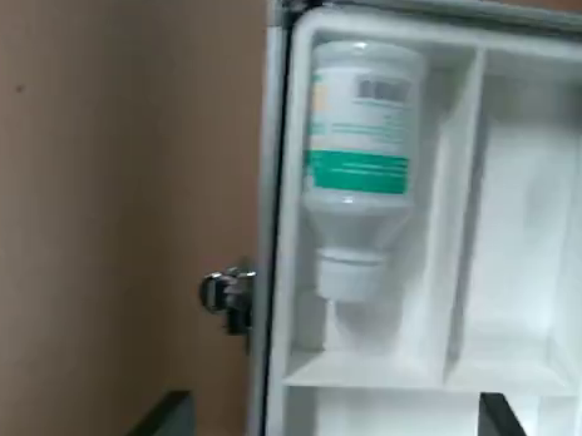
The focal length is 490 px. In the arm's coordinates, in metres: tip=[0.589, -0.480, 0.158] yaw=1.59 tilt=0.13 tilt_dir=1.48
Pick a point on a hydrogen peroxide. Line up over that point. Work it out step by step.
Hydrogen peroxide: pixel (358, 160)
Spot straight below the gripper: (330, 328)
Gap right in the picture ≈ 0.010 m
Gap up in the picture ≈ 0.077 m
Picture right, in the arm's axes = (cos(yaw), sin(yaw)) = (cos(1.59), sin(1.59)) = (-0.019, 1.000)
Picture up, in the arm's axes = (-sin(yaw), cos(yaw)) = (-1.000, -0.019)
Move = gap right × picture right + gap up × picture up = 0.010 × (-0.019, 1.000) + 0.077 × (-1.000, -0.019) = (-0.077, 0.009) m
New position = tip + move = (0.589, -0.480) + (-0.077, 0.009) = (0.512, -0.471) m
Distance to move = √((-0.077)² + 0.009²) = 0.078 m
Lined up to begin with (within 0.02 m)? 0.078 ≥ 0.02, so no
